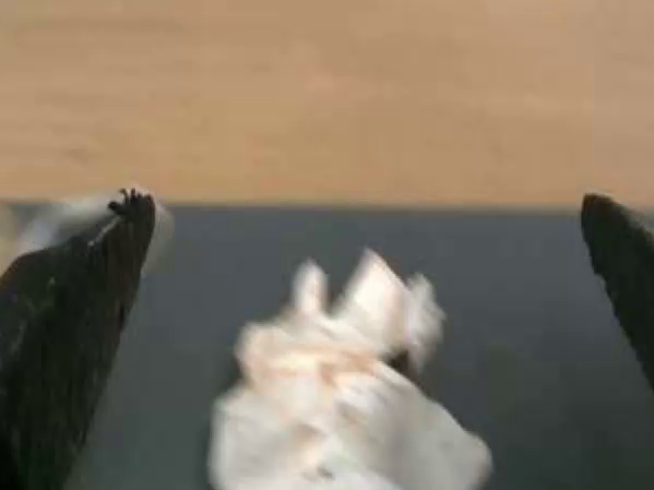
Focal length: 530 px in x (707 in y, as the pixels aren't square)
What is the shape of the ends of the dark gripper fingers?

Tapered

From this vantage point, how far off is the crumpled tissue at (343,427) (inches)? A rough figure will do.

7 inches.

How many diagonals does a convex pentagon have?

A convex pentagon has five diagonals.

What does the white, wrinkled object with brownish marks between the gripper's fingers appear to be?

A crumpled tissue

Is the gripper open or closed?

Open

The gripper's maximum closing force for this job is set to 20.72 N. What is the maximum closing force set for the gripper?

The maximum closing force is set to 20.72 N.

